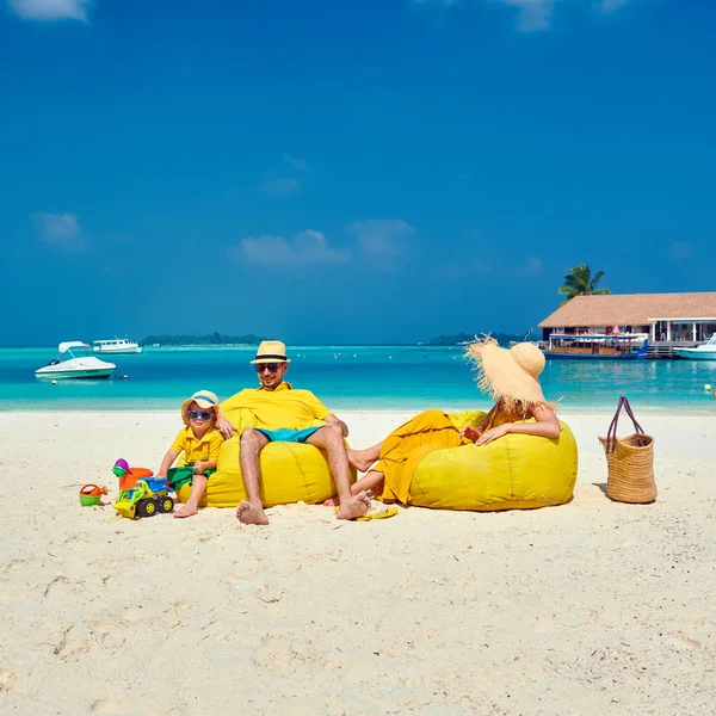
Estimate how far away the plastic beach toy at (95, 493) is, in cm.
521.1
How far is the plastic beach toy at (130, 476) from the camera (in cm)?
548.4
